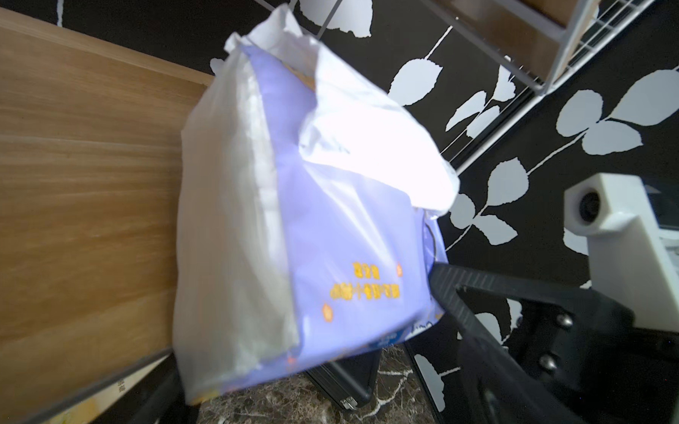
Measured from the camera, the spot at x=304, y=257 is 6.9cm away.
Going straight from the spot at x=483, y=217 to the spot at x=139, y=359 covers 62.7cm.
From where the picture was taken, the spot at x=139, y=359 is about 8.0cm away.
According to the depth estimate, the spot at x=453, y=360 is 56.9cm from the camera.
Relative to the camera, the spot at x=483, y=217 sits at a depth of 57.6cm.
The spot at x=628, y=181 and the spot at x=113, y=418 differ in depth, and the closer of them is the spot at x=113, y=418.
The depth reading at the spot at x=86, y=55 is 14.6cm.
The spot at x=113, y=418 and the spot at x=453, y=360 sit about 64.4cm from each other.
